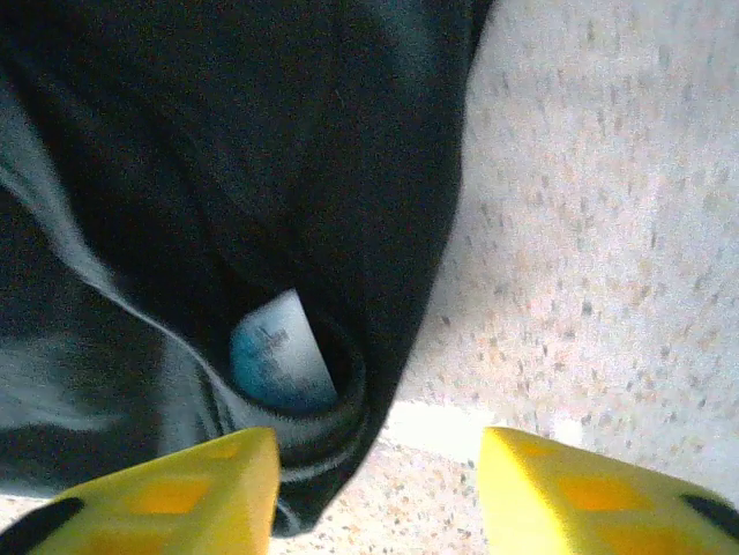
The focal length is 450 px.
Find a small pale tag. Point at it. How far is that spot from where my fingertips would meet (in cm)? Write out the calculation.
Where the fingertips would meet: pixel (377, 450), depth ≈ 9.3 cm
Small pale tag: pixel (278, 364), depth ≈ 13.7 cm
Ahead = object depth - fingertip depth = 13.7 - 9.3 = 4.4 cm
Right of the fingertips ≈ -2.9 cm
Down from the fingertips ≈ -1.0 cm
Straight-line distance = √(ahead² + right² + down²) = √(4.4² + (-2.9)² + (-1.0)²) = 5.4 cm
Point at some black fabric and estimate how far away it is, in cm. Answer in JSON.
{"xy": [209, 156], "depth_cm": 15.6}
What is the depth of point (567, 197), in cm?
14.6
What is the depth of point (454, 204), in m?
0.151
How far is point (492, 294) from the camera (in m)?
0.154
